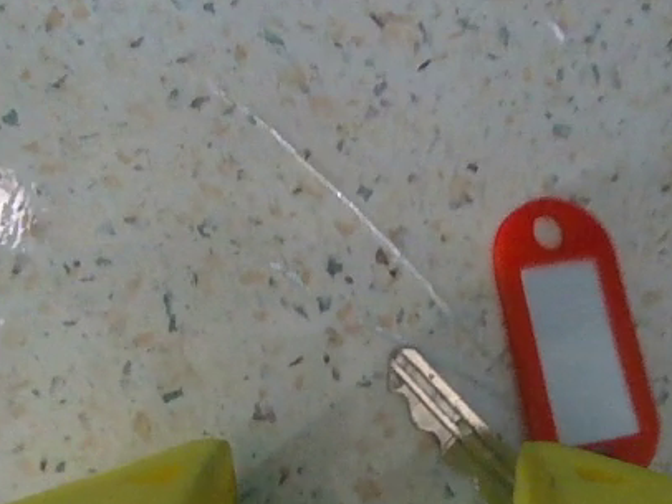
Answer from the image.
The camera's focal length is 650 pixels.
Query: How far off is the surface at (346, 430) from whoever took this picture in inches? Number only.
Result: 4.0
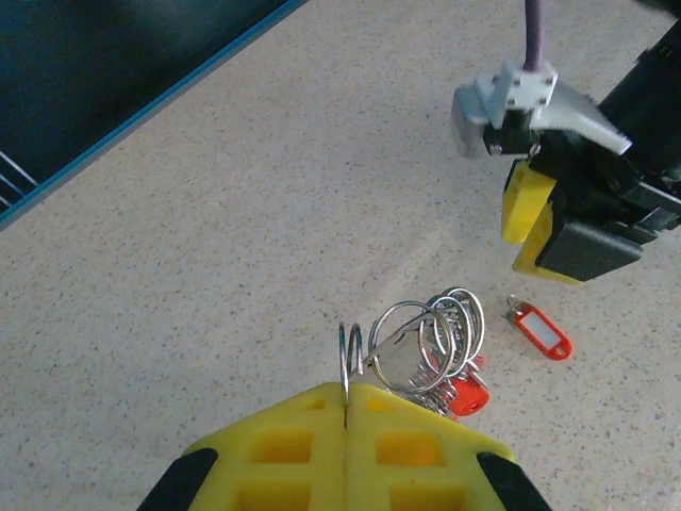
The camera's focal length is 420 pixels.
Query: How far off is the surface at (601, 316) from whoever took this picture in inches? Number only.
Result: 12.9
